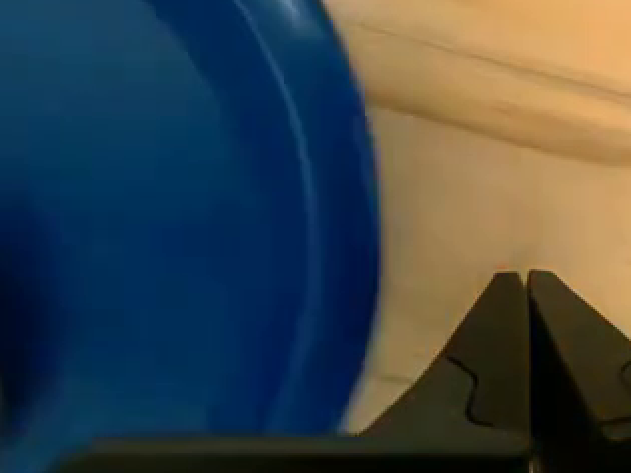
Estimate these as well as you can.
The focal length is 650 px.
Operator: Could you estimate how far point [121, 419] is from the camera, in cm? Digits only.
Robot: 12.2
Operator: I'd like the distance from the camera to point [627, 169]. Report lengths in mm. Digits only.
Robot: 104
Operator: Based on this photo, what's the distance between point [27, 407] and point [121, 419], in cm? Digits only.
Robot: 1.5
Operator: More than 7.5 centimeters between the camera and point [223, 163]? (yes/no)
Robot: yes
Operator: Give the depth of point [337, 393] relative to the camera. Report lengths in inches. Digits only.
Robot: 4.5
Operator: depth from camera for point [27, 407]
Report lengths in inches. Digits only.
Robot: 4.8
